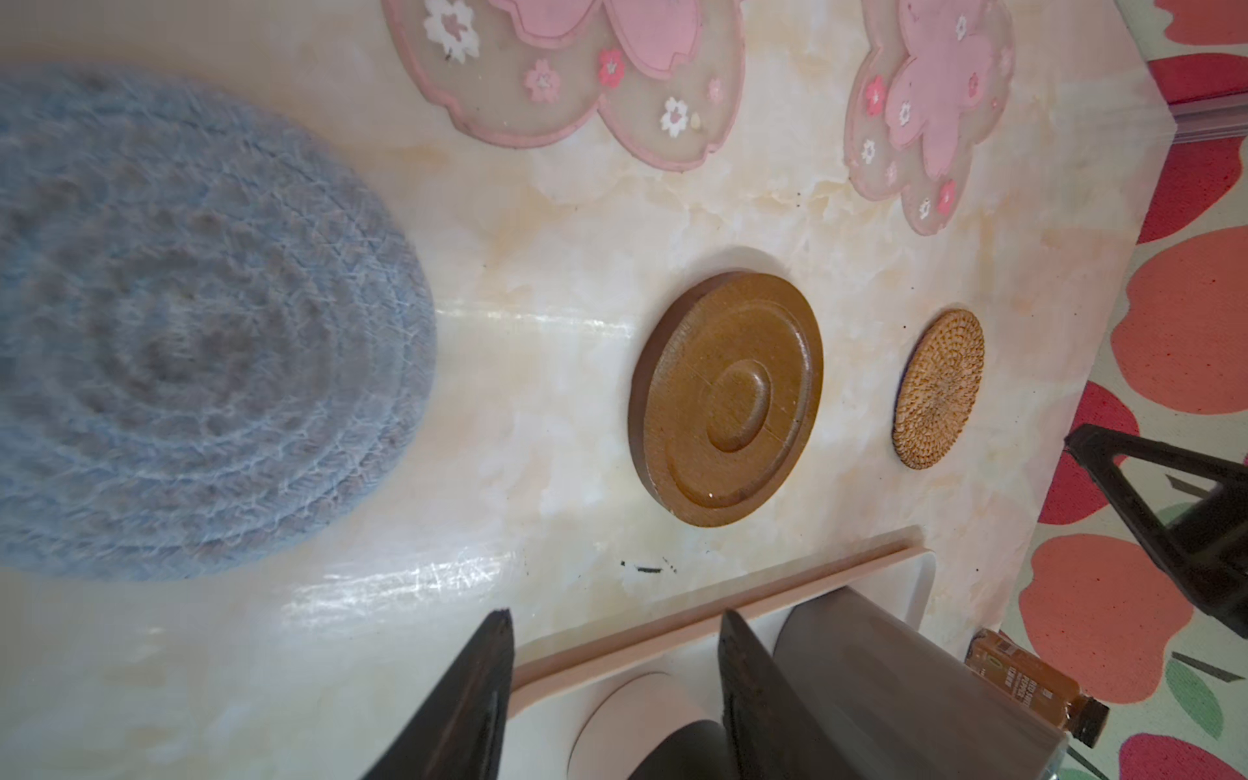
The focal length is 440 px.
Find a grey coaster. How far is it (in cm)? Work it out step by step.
Pixel: (189, 324)
Endpoints: (218, 91), (218, 571)
Size in the image = 571 - 91 = 480 px
Physical size ~ 10.7 cm
Depth = focal length * physical size / size in the image = 440 * 10.7 / 480 = 9.8 cm
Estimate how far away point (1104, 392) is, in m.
0.537
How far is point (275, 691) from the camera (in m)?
0.133
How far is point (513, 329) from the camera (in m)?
0.144
